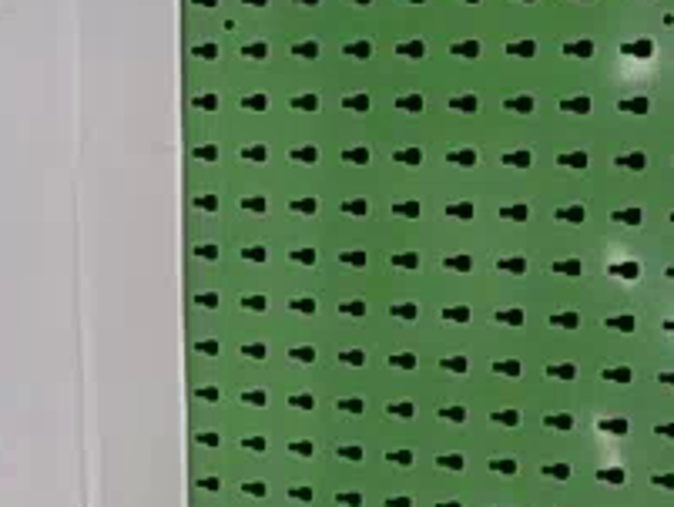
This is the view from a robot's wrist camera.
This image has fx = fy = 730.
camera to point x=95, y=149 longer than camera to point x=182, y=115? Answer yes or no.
No.
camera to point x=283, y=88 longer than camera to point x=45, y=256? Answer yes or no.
Yes.
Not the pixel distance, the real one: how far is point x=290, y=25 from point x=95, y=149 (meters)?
0.239 m.
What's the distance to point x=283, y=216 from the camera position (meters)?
0.710 m.
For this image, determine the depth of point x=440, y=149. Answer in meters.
0.678 m.
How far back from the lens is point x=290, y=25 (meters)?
0.676 m.
